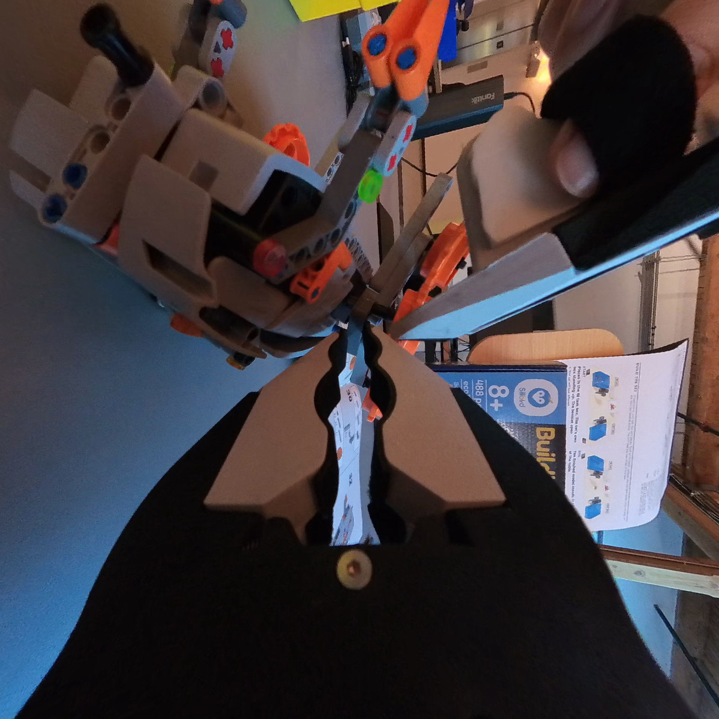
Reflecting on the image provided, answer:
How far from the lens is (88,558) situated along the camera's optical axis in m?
0.099

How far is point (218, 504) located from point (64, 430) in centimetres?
6.9

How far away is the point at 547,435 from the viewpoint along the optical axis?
34.1 centimetres

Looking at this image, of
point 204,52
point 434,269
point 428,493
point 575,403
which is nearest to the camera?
point 428,493

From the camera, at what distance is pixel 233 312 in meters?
0.090

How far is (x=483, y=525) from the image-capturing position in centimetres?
6.0

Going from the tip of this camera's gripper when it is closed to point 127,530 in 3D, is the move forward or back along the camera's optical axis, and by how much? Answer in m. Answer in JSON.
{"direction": "back", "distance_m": 0.094}

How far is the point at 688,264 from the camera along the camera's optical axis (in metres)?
3.547

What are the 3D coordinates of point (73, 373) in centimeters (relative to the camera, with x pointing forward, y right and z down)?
(9.6, -9.1, 0.5)

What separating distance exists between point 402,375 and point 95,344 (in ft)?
0.341

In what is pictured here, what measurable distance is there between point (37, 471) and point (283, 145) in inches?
5.07

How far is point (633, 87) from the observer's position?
73 millimetres

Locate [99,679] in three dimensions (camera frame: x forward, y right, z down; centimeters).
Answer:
(4.0, -3.4, 4.2)

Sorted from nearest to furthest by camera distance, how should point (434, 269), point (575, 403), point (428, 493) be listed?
point (428, 493) < point (434, 269) < point (575, 403)

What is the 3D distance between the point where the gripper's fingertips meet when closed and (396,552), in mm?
111

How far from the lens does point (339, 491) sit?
29.1cm

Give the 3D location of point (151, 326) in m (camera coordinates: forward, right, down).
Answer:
(0.120, -0.083, -0.013)

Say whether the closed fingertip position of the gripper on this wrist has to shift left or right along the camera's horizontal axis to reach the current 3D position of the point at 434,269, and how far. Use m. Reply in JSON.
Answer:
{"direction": "right", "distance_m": 0.037}

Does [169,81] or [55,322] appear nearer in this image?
[169,81]

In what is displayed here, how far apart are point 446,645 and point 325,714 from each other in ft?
0.057

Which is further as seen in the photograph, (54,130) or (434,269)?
(434,269)

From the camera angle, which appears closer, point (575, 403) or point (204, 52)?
point (204, 52)

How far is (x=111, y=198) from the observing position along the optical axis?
0.234ft

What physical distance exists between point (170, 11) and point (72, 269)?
0.126 m

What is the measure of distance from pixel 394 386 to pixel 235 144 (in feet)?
0.245

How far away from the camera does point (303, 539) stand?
0.699 ft

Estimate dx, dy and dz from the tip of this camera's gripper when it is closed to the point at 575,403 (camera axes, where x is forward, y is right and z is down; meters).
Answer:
(0.299, 0.325, 0.080)
